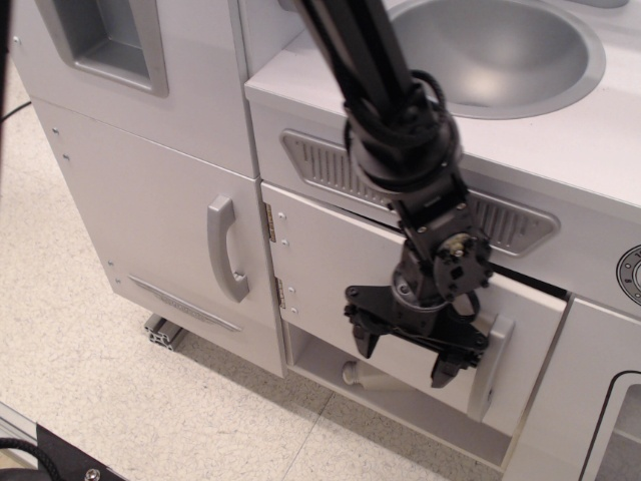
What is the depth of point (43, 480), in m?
0.255
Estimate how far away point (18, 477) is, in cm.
25.6
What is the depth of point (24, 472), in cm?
25.8
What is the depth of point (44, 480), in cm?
25.5
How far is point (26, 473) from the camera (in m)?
0.257
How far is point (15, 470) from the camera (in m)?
0.258
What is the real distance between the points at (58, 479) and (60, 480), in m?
0.001
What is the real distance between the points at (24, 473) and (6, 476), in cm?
0.7
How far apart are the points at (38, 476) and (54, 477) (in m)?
0.007
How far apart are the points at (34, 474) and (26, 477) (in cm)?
0.3
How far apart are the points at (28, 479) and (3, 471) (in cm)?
1.2
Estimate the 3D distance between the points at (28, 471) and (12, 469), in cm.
0.7
